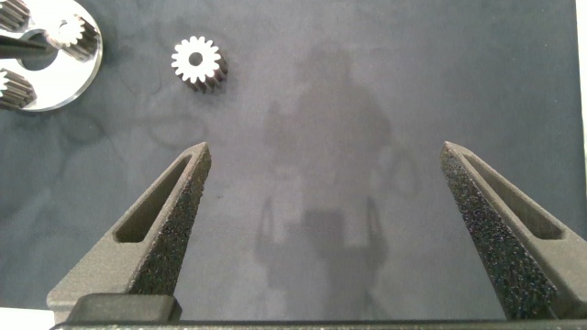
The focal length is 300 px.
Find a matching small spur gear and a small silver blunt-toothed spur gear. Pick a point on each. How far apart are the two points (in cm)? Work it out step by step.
Matching small spur gear: at (71, 36), depth ~ 30.1 cm
Small silver blunt-toothed spur gear: at (198, 64), depth ~ 30.9 cm
Offset across the image ~ 12.9 cm
Depth offset = 30.9 - 30.1 = 0.8 cm
Total distance = sqrt(offset across the image**2 + depth offset**2) = sqrt(12.9**2 + 0.8**2) = 12.9 cm
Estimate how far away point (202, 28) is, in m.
0.336
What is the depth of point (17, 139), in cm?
32.7
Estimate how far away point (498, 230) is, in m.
0.086
